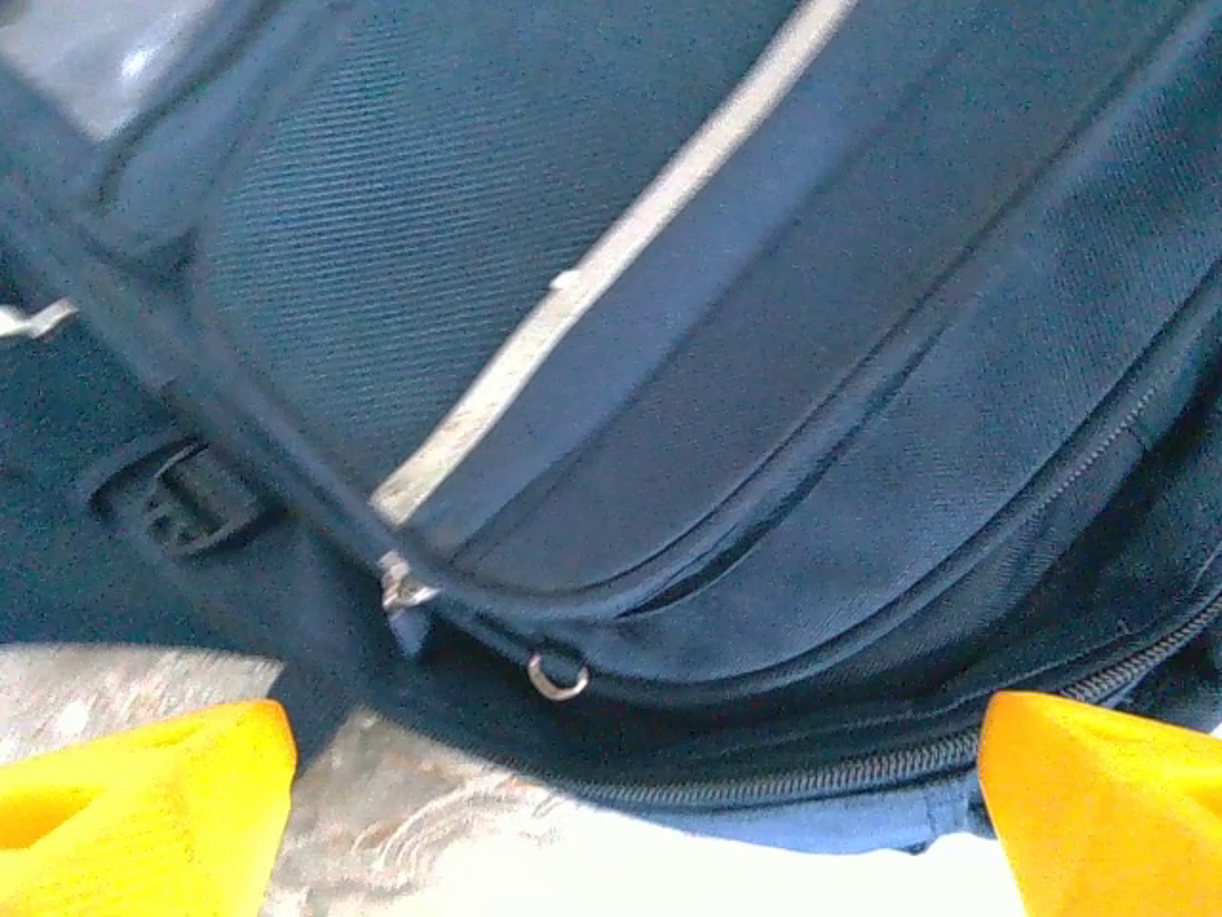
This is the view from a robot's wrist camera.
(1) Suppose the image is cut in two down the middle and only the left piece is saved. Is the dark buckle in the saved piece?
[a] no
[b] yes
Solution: b
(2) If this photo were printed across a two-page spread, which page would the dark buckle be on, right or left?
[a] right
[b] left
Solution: b
